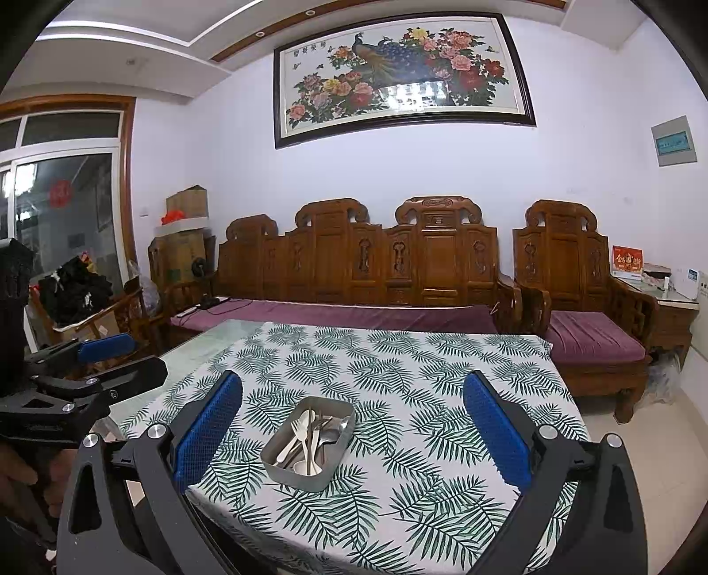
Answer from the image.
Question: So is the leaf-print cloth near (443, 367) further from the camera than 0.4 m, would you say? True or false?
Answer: True.

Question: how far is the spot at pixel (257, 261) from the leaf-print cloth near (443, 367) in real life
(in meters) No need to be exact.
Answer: Estimated: 1.7 m.

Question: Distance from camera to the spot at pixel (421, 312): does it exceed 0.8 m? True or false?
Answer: True.

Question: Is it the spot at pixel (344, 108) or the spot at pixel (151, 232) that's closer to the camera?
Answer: the spot at pixel (344, 108)

